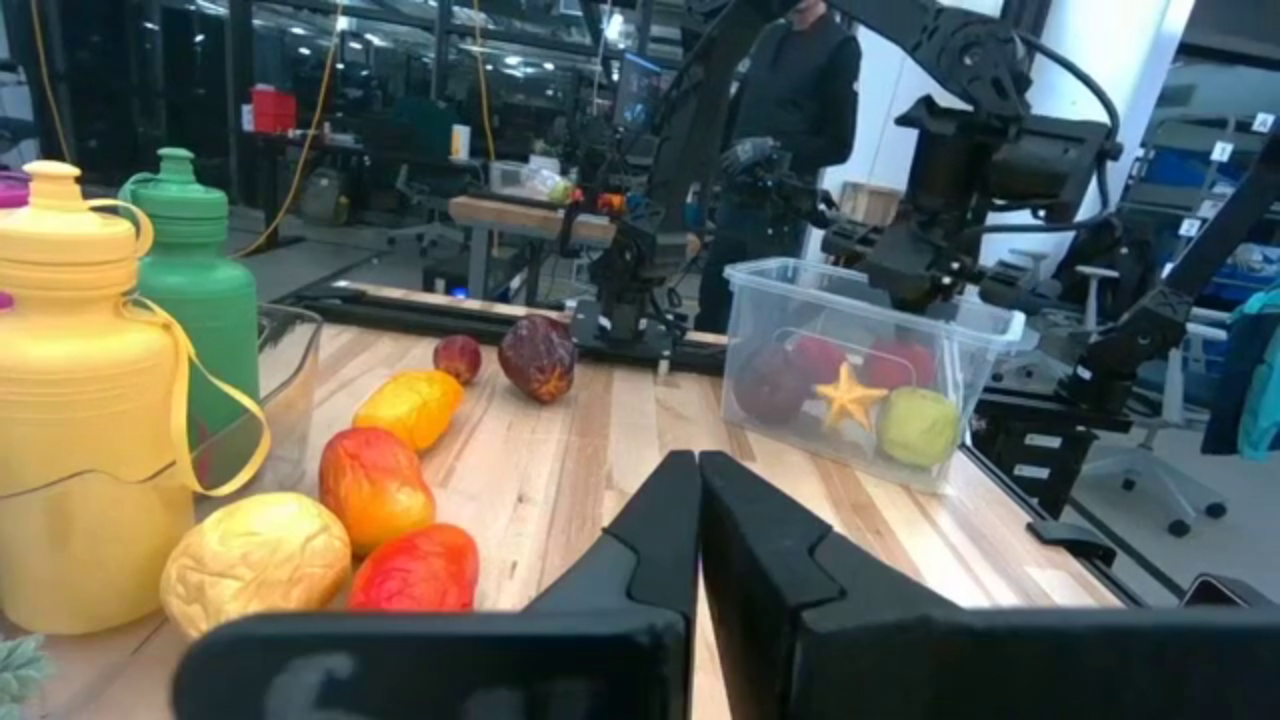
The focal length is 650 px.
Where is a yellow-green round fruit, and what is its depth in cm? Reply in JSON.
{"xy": [917, 437], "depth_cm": 55.4}
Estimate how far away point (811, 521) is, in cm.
7.6
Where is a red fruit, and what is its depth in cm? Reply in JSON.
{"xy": [535, 351], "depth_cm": 61.3}
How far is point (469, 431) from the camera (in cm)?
54.3
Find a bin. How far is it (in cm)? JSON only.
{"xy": [815, 321], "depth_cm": 56.6}
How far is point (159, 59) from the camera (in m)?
4.138
